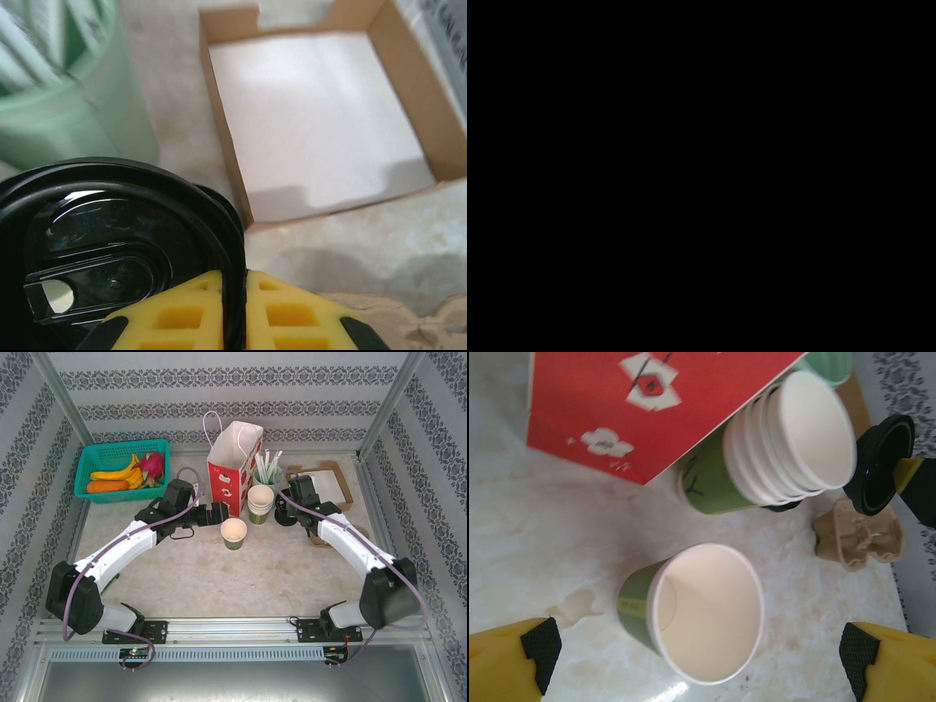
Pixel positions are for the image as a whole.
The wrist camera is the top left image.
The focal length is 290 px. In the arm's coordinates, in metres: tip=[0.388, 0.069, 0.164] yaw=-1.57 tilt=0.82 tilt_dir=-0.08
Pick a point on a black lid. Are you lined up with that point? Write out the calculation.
Black lid: at (109, 233)
Where the gripper would land, going straight down: (235, 286)
Error right in the image ≈ -0.041 m
Error up in the image ≈ 0.016 m
Image right, in the arm's axes = (cos(yaw), sin(yaw)) = (cos(-1.57), sin(-1.57)) = (0.001, -1.000)
Image up, in the arm's axes = (-sin(yaw), cos(yaw)) = (1.000, 0.001)
Move = error right × image right + error up × image up = -0.041 × (0.001, -1.000) + 0.016 × (1.000, 0.001) = (0.016, 0.041) m
Goal = tip + move = (0.388, 0.069) + (0.016, 0.041) = (0.404, 0.110) m
Length of the move = √(0.016² + 0.041²) = 0.044 m
Lined up (within 0.02 m)? 0.044 ≥ 0.02, so no
